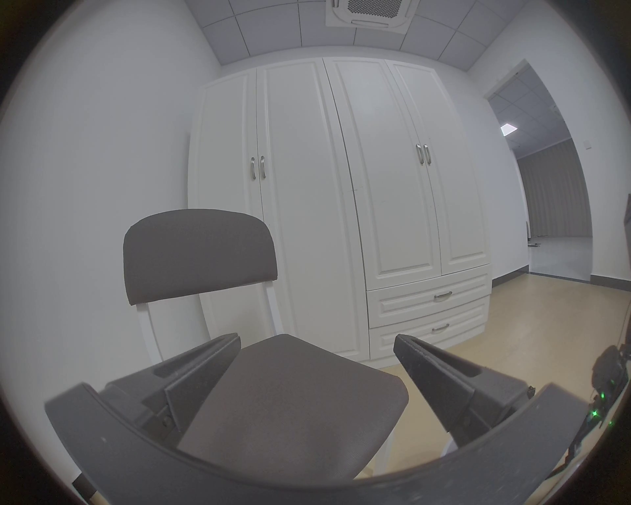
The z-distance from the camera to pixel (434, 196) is 693mm.
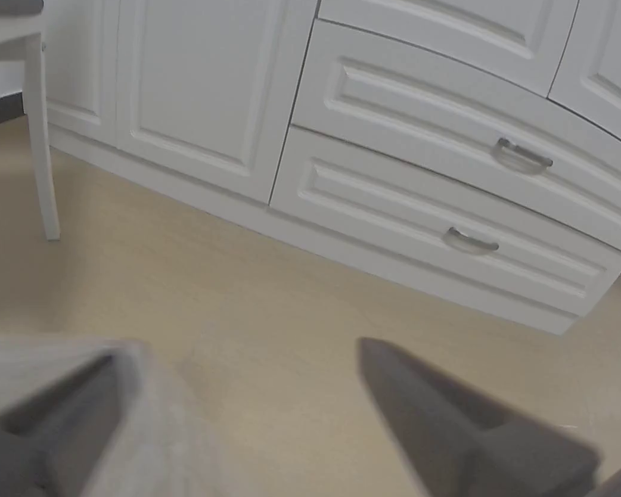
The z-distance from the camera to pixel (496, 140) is 463mm.
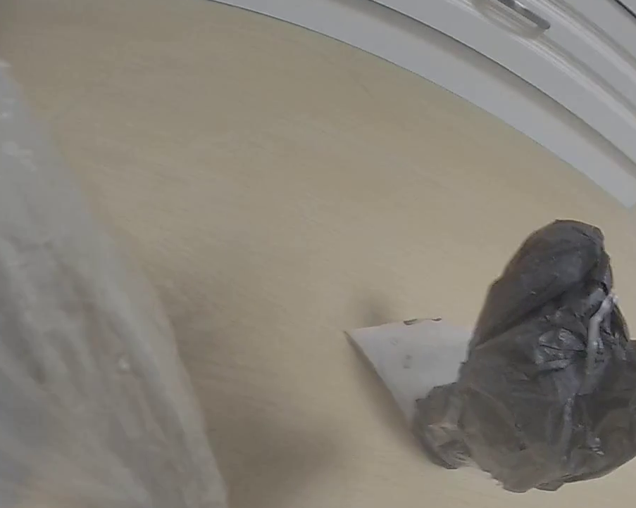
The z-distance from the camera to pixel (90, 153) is 302mm.
